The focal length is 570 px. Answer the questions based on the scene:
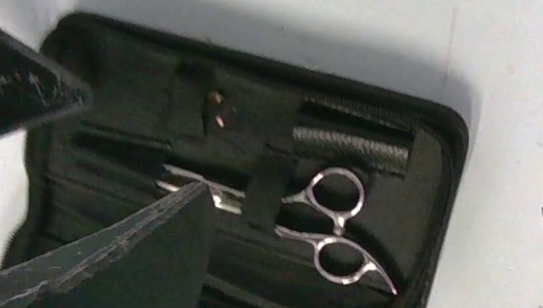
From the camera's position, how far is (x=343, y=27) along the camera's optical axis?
0.262 m

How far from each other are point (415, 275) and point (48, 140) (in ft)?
0.685

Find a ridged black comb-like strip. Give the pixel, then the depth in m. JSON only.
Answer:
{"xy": [352, 138], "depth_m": 0.258}

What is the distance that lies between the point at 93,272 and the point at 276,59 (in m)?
0.195

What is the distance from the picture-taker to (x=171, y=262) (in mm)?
125

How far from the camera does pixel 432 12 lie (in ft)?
0.799

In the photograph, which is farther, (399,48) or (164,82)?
(164,82)

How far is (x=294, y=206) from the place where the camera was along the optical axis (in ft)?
0.901

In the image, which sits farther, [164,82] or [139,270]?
[164,82]

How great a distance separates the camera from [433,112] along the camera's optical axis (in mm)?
244

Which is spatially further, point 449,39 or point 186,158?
point 186,158

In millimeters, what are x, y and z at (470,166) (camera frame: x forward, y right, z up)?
(246, 90, -6)

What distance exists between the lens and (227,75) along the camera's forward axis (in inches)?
11.01

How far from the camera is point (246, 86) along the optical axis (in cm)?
27.6

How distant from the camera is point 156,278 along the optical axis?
0.119m

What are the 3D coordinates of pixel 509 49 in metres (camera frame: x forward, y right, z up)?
(0.232, 0.103, 0.045)

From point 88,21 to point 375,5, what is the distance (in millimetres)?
151

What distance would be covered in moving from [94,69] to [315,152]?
0.125 meters
